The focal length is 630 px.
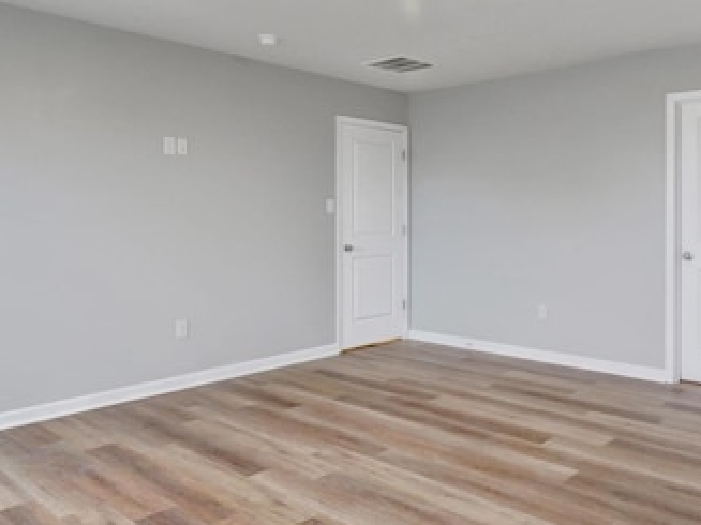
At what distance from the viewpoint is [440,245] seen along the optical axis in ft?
19.0

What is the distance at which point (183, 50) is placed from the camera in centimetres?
447

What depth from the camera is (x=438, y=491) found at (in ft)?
9.18

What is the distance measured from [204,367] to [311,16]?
258 centimetres

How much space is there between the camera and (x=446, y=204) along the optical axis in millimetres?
5723

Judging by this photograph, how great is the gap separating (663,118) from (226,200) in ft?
10.6

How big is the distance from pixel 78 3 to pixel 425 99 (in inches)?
124

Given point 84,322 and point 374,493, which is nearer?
point 374,493

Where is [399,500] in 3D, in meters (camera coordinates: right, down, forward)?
(0.23, 1.00, 2.74)

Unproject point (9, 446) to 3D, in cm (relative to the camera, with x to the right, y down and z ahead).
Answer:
(-174, 94, 358)

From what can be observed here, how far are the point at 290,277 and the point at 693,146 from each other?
3204 millimetres

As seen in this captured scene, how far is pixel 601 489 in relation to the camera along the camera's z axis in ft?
8.92

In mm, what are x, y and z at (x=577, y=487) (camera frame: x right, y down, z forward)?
(1014, 990, 2750)

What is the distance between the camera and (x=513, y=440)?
132 inches

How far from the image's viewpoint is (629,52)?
4277 mm

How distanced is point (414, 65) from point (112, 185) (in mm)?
2355

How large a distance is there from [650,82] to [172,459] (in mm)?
3892

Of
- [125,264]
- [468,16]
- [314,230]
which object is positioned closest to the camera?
[468,16]

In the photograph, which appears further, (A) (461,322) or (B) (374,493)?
(A) (461,322)

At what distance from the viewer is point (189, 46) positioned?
4490 mm

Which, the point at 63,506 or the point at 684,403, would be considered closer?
the point at 63,506

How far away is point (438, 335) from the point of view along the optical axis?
5.88 metres

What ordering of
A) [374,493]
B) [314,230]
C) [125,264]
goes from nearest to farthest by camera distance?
[374,493]
[125,264]
[314,230]
